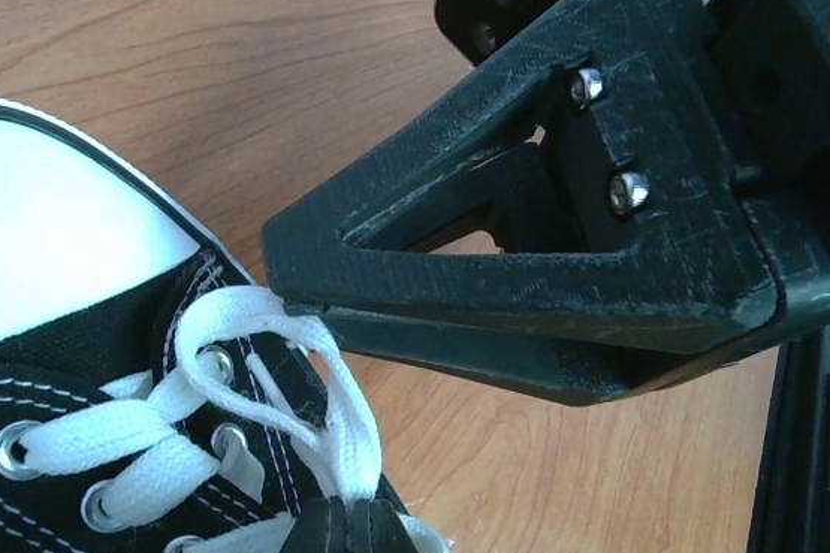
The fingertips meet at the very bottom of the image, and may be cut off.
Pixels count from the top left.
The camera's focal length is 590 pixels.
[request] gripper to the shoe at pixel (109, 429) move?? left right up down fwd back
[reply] 0.040m left / 0.015m up / 0.009m forward
